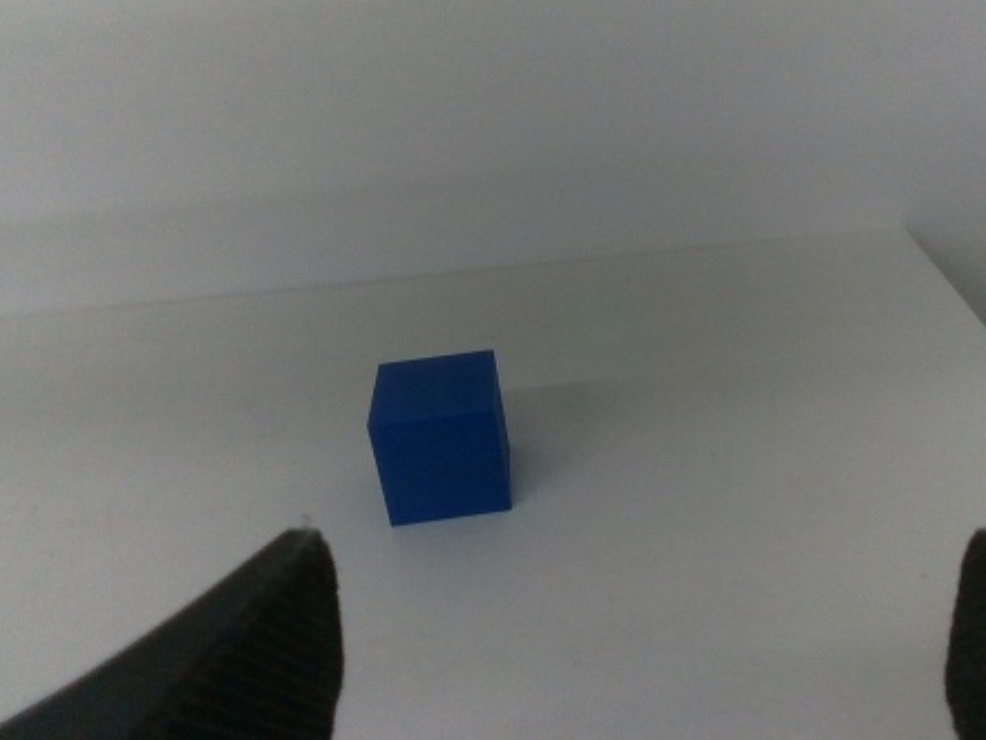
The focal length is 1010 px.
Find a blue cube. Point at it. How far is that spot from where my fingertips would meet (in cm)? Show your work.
Where the fingertips would meet: at (640, 615), depth ~ 11.9 cm
Blue cube: at (439, 439), depth ~ 39.5 cm
Ahead = object depth - fingertip depth = 39.5 - 11.9 = 27.6 cm
Right of the fingertips ~ -6.2 cm
Down from the fingertips ~ 0.6 cm
Total distance = sqrt(ahead**2 + right**2 + down**2) = sqrt(27.6**2 + (-6.2)**2 + 0.6**2) = 28.3 cm
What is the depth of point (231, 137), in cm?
59.2
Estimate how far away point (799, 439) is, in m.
0.447
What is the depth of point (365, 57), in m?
0.574
